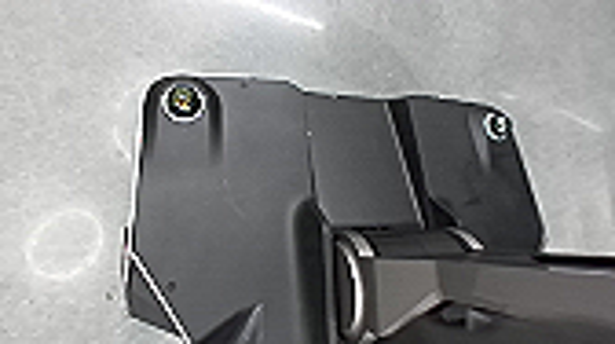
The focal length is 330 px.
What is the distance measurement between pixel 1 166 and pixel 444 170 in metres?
0.828

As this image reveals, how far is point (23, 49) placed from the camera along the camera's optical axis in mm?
690

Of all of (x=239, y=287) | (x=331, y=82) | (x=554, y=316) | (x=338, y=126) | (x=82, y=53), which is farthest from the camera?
(x=331, y=82)

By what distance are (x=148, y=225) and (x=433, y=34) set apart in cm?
99.7

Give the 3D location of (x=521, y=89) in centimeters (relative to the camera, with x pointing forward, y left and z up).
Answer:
(110.2, -71.1, 27.3)

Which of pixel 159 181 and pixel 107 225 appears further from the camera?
pixel 107 225

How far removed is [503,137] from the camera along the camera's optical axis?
61.3 centimetres

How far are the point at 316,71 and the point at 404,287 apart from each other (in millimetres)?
696

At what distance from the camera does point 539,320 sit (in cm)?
22.6

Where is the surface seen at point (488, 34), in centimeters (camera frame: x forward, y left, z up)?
(110.3, -60.2, 45.6)

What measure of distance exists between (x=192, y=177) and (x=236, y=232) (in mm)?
91

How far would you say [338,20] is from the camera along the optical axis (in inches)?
37.02

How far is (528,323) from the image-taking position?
0.763 feet

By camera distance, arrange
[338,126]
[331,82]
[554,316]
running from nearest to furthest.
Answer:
1. [554,316]
2. [338,126]
3. [331,82]

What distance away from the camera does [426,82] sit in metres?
0.987

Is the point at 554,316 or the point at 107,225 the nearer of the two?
the point at 554,316

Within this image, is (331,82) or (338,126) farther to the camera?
(331,82)

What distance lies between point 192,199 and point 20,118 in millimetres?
520

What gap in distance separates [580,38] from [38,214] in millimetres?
1779

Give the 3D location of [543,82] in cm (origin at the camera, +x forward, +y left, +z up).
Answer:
(114.0, -81.0, 30.7)

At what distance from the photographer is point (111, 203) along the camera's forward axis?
0.689 m

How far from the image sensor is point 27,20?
702 mm

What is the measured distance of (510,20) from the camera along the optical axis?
1153 millimetres
